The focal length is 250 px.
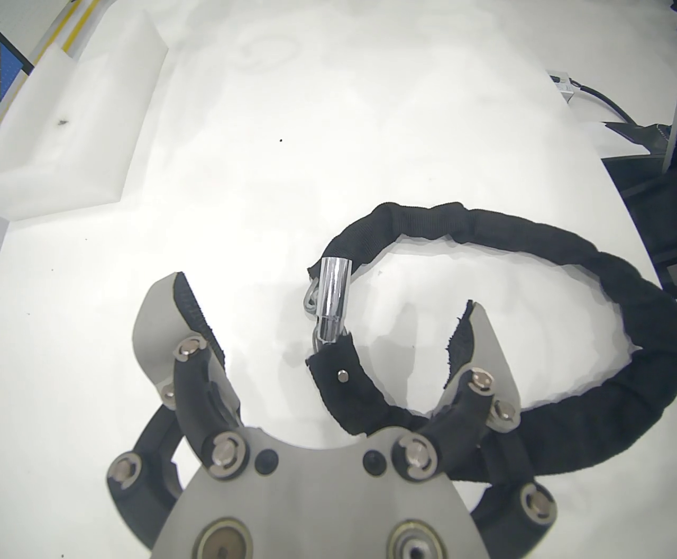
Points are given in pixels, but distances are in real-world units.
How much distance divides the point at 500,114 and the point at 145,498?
0.33 meters

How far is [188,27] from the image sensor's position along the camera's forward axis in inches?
12.91

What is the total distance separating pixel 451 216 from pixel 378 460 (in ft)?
0.52

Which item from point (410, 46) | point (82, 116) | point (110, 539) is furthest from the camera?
point (410, 46)

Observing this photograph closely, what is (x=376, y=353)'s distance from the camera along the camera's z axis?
166 mm

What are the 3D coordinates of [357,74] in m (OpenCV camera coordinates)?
(0.034, -0.217, 0.253)

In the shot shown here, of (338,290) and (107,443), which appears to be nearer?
(338,290)

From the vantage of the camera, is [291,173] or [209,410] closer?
[209,410]

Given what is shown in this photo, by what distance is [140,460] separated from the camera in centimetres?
6.9

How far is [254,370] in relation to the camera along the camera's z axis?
172 millimetres

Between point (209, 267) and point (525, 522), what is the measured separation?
21.7 cm

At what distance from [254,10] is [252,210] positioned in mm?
329

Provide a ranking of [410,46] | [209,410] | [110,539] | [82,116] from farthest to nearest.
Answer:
[410,46]
[82,116]
[110,539]
[209,410]

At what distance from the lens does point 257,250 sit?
0.20m

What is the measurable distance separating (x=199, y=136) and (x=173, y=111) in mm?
61

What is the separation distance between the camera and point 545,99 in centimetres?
21.5

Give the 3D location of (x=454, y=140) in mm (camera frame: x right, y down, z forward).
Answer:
(113, -124, 213)

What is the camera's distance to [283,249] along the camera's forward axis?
19.9cm

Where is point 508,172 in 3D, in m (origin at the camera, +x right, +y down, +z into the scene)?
(0.149, -0.090, 0.197)

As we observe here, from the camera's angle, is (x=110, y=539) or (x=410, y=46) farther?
(x=410, y=46)

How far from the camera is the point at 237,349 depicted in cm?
17.9

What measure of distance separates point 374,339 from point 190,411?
0.12m

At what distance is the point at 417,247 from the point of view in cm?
18.5
